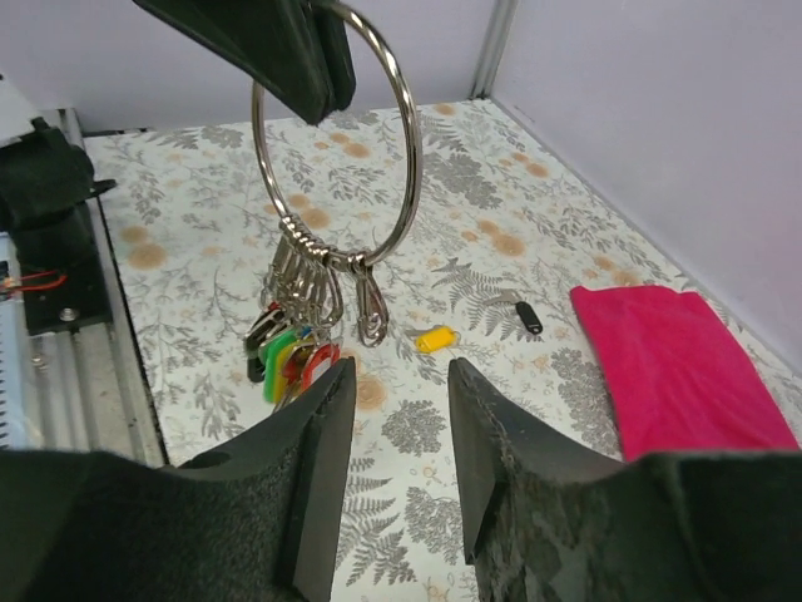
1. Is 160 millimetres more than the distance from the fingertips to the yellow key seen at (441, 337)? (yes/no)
No
